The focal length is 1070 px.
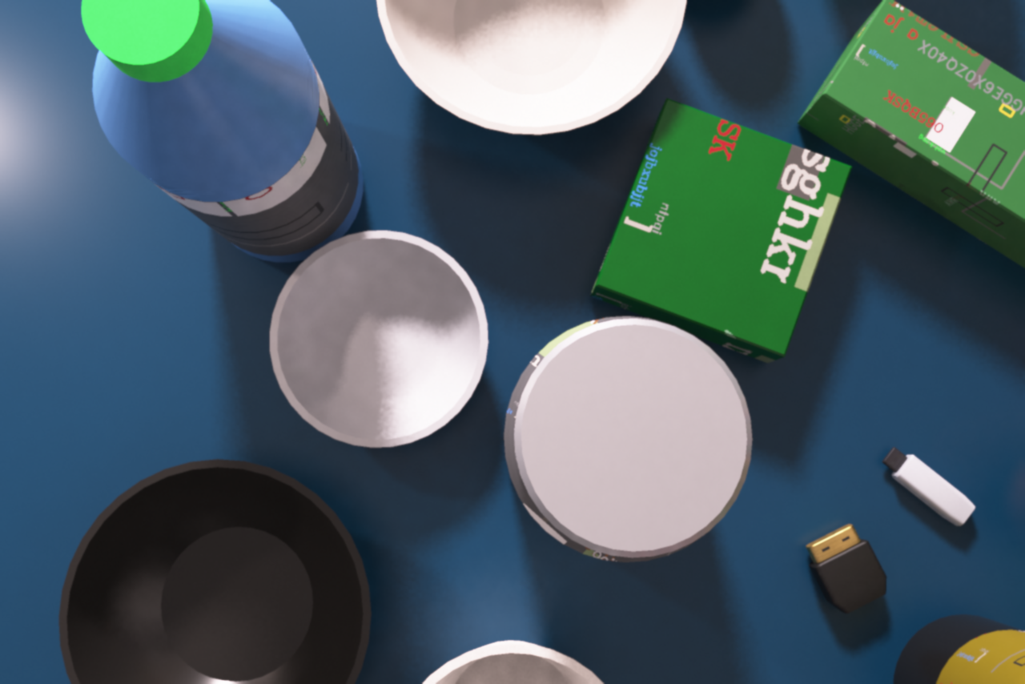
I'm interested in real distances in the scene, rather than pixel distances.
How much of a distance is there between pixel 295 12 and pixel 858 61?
235mm

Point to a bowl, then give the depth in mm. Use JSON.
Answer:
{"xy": [378, 339], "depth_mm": 442}

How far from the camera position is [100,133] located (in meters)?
0.454

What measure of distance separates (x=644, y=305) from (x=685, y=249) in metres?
0.027

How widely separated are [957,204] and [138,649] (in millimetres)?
373

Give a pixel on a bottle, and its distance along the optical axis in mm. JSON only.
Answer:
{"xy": [226, 119], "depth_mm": 307}

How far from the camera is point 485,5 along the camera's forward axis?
457 millimetres

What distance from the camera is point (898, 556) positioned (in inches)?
17.23

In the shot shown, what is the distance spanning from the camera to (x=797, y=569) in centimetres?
43.7

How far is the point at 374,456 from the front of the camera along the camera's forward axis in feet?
1.445

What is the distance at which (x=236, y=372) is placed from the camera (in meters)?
0.444

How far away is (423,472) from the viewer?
440mm

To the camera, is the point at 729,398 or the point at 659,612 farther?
the point at 659,612

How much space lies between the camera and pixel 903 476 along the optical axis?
43.3 cm

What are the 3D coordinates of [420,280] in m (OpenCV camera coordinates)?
(-0.038, -0.025, 0.440)

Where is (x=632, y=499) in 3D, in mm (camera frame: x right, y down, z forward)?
(35, 46, 315)

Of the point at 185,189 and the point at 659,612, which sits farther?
the point at 659,612

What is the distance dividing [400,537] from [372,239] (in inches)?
4.81

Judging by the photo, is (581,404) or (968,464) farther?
(968,464)
